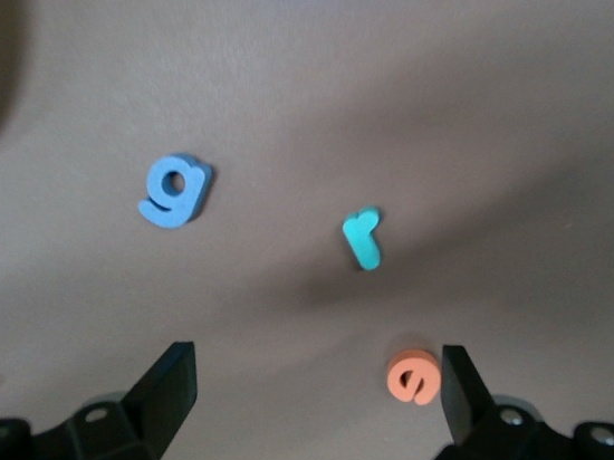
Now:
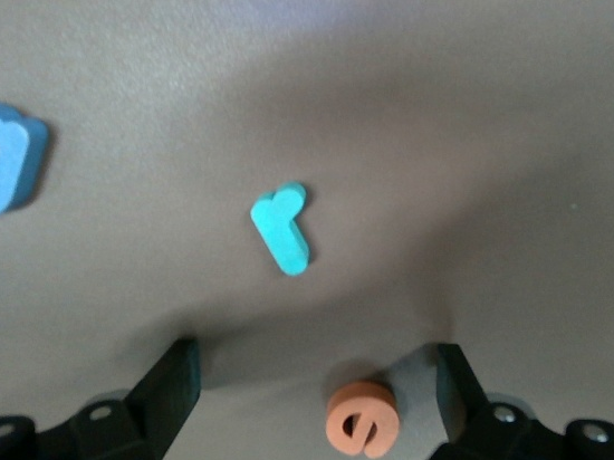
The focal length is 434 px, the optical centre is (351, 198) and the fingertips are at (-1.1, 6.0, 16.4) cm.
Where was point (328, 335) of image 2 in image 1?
[392, 312]
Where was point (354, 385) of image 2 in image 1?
[408, 350]
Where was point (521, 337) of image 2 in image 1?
[530, 319]
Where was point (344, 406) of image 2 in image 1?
[401, 365]
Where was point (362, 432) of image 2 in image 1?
[413, 385]
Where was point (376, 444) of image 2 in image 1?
[423, 395]
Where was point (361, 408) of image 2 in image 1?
[413, 366]
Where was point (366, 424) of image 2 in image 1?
[416, 379]
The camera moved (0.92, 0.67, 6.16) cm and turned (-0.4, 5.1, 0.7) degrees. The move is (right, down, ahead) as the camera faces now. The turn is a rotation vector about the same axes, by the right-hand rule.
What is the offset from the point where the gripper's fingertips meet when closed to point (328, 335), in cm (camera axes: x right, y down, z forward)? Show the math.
Match in image 1: (392, 312)
Lens distortion: small
Corrected for the turn = (392, 312) rotated by (0.4, -5.1, -0.7) degrees = (355, 308)
Shift in x = 355 - 328 = 27 px
Pixels from centre = 355 - 351 = 4 px
Depth = (focal length * move right - pixels from centre * move ahead) / shift = (434 * 0.92 - 4 * 6.16) / 27 = (399.28 - 24.64) / 27 = 374.64 / 27 = 13.9 cm
Right of the camera = (x - centre x) * depth / focal length = (328 - 351) * 13.9 / 434 = -0.7 cm
Down from the camera = (y - centre y) * depth / focal length = (335 - 198) * 13.9 / 434 = 4.4 cm
Offset = (right, down, depth) - fingertips = (-0.7, 4.4, 13.9) - (-1.1, 6.0, 16.4) = (0.4, -1.6, -2.5) cm
Is that point where the fingertips would close? no
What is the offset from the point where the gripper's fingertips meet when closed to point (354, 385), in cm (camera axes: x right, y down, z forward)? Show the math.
Match in image 1: (408, 350)
Lens distortion: small
Corrected for the turn = (408, 350) rotated by (0.4, -5.1, -0.7) degrees = (371, 345)
Shift in y = 345 - 385 = -40 px
Pixels from centre = 345 - 198 = 147 px
Depth = (focal length * move down - pixels from centre * move ahead) / shift = (434 * 0.67 - 147 * 6.16) / (-40) = (290.78 - 905.52) / (-40) = -614.74 / (-40) = 15.4 cm
Right of the camera = (x - centre x) * depth / focal length = (354 - 351) * 15.4 / 434 = 0.1 cm
Down from the camera = (y - centre y) * depth / focal length = (385 - 198) * 15.4 / 434 = 6.6 cm
Offset = (right, down, depth) - fingertips = (0.1, 6.6, 15.4) - (-1.1, 6.0, 16.4) = (1.2, 0.6, -1.0) cm
Is that point where the fingertips would close? yes
